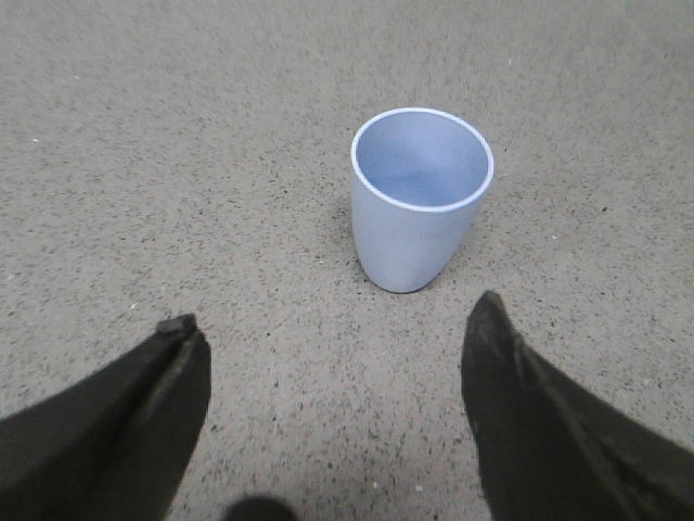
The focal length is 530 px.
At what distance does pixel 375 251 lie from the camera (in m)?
0.32

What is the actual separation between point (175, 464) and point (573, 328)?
31.0 cm

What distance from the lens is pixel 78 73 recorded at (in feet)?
1.59

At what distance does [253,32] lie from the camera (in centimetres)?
53.7

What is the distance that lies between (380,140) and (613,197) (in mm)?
217

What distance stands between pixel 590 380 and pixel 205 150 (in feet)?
1.07

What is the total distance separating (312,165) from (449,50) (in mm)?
209

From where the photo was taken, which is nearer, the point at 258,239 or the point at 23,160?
the point at 258,239

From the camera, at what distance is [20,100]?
460mm

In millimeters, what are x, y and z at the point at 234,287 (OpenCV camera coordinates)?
(-76, 34, 357)

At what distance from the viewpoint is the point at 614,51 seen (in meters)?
0.54

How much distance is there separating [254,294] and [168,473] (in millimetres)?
263

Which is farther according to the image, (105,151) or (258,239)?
(105,151)

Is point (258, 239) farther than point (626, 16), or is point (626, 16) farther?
point (626, 16)

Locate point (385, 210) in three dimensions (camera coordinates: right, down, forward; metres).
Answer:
(0.019, -0.014, 0.276)

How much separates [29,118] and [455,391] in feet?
1.31

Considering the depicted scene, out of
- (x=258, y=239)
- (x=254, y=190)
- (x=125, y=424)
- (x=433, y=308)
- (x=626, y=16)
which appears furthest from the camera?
(x=626, y=16)

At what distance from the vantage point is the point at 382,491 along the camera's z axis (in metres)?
0.29

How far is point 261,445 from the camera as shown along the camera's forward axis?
29.7cm

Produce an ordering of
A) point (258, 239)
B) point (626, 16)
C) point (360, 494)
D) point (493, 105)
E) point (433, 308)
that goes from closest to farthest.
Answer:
point (360, 494)
point (433, 308)
point (258, 239)
point (493, 105)
point (626, 16)

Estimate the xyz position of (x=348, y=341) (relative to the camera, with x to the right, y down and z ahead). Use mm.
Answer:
(0, 66, 337)

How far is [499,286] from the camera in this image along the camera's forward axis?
14.41 inches

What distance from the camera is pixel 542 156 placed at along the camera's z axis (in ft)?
1.46
